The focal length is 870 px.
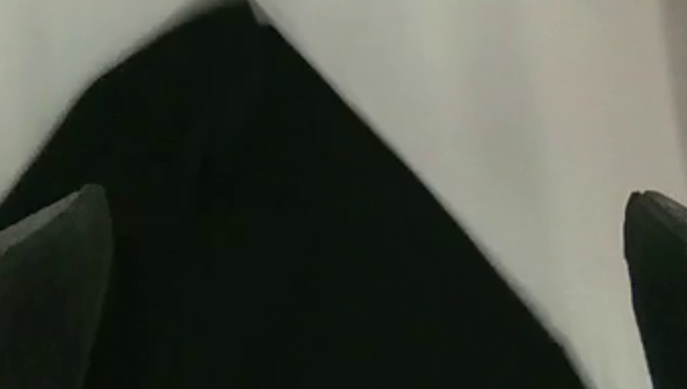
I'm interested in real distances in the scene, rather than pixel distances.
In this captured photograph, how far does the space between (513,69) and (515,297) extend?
7.4 cm

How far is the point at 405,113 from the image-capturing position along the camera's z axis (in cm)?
27.5

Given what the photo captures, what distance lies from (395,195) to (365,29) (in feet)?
0.177

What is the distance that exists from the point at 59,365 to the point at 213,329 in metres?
0.128

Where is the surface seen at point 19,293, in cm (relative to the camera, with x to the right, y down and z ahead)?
(-4.1, 1.2, 11.4)

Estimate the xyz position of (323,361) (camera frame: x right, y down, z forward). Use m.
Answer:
(-0.005, 0.048, 0.262)

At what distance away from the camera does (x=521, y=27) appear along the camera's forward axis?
286mm

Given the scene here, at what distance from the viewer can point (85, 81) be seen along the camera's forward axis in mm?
255

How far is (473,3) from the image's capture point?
28.3 cm

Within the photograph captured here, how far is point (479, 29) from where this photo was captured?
28.2cm

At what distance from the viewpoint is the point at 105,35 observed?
0.257 meters

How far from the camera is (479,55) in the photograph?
0.923ft

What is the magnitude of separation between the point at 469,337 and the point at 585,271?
45 millimetres

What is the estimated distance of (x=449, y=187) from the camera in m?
0.275

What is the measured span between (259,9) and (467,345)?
122 mm

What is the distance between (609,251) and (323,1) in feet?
0.408

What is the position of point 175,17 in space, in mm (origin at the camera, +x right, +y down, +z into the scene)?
(-51, -54, 262)

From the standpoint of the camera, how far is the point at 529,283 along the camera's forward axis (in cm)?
27.8
